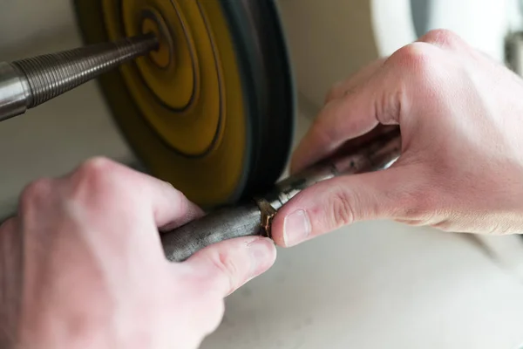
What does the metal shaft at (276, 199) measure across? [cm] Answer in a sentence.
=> Width-wise, the metal shaft at (276, 199) comes in at 2 centimeters.
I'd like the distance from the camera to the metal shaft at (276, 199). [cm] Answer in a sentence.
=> Along the camera's viewing axis, the metal shaft at (276, 199) is 41 centimeters out.
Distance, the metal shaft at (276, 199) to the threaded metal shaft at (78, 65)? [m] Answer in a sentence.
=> The distance of the metal shaft at (276, 199) from the threaded metal shaft at (78, 65) is about 0.12 meters.
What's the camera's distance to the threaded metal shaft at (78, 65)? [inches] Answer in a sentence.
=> The camera sees the threaded metal shaft at (78, 65) at a depth of 17 inches.
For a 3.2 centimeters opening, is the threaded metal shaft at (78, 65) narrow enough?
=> yep
